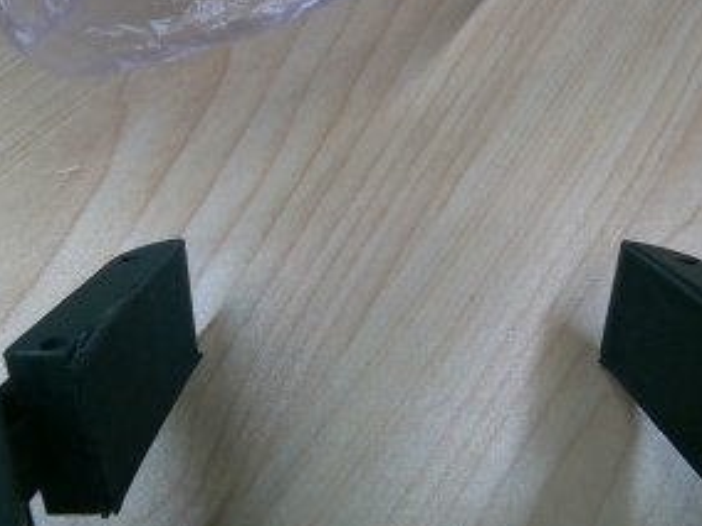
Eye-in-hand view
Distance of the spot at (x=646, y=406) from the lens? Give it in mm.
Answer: 81 millimetres
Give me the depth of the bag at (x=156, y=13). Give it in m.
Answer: 0.144 metres
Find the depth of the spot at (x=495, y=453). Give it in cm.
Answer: 9.4 centimetres
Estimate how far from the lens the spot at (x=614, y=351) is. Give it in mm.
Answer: 96 millimetres
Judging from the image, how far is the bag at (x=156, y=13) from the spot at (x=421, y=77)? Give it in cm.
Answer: 7.3 centimetres
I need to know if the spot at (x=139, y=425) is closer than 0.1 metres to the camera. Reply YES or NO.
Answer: YES
